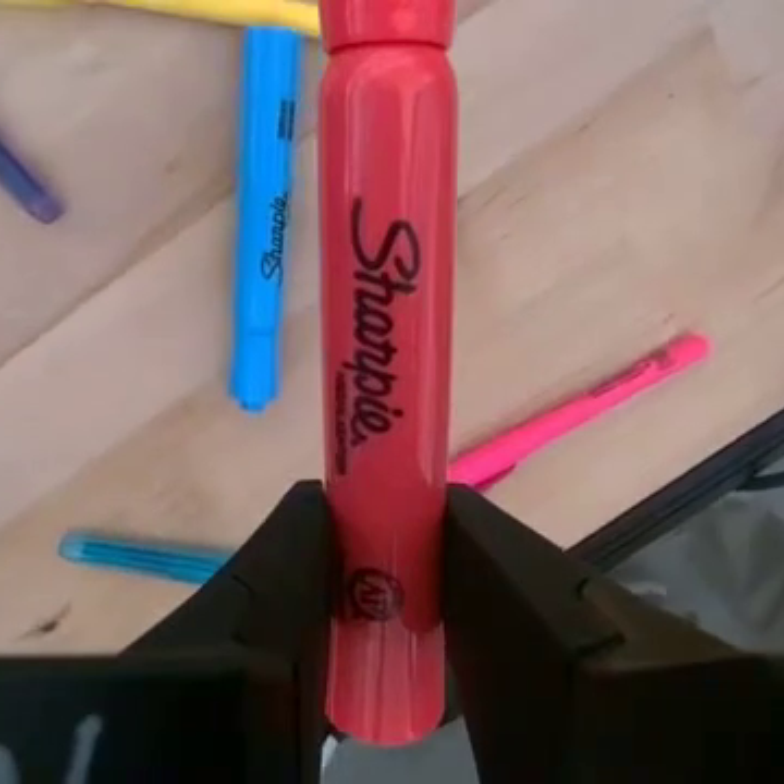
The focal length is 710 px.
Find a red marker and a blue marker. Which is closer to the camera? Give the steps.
Red marker: at (388, 109), depth: about 8.0 cm
Blue marker: at (271, 42), depth: about 20.5 cm
Depths: 8.0 < 20.5
Closer to the camera: red marker
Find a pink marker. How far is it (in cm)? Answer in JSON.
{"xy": [484, 464], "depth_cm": 27.6}
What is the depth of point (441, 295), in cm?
8.7
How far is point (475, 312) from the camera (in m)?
0.26
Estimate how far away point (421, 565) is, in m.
0.09
